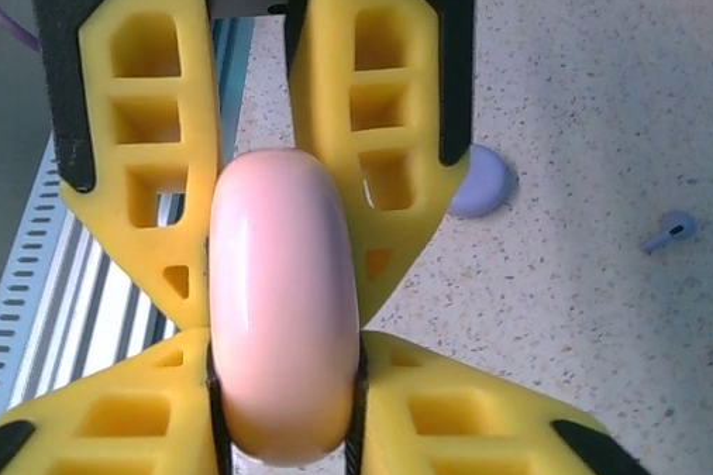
(1) Would you say the lilac earbud at pixel (671,227) is less than 0.17 m from the gripper's fingertips? Return a boolean. Write skip for anything that's not in the picture.
Solution: False
(2) Find the lilac case and give the pixel. Write skip for anything that's not in the picture.
Solution: (479,183)
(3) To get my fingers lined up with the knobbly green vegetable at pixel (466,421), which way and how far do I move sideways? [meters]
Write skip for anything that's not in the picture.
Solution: skip
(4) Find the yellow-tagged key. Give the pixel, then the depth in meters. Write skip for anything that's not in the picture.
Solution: skip
